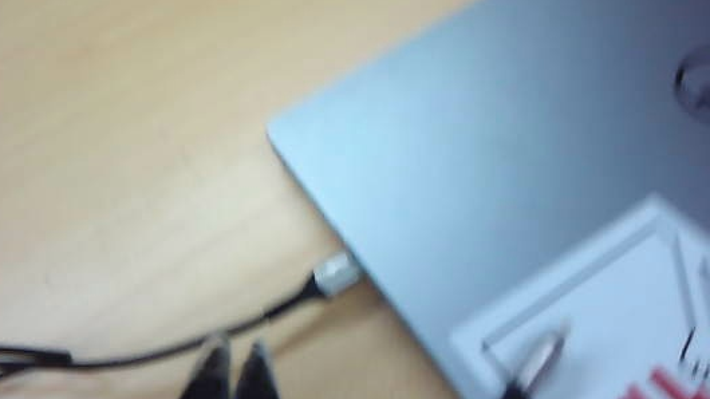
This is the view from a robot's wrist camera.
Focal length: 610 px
Question: Along the approach vector, what's the offset from the TCP to the Dell laptop at column 523, row 150? Round it.
Answer: 15 centimetres forward.

Question: The gripper must shift which way to line up with the Dell laptop at column 523, row 150, left or right?
Answer: Right for the Dell laptop at column 523, row 150.

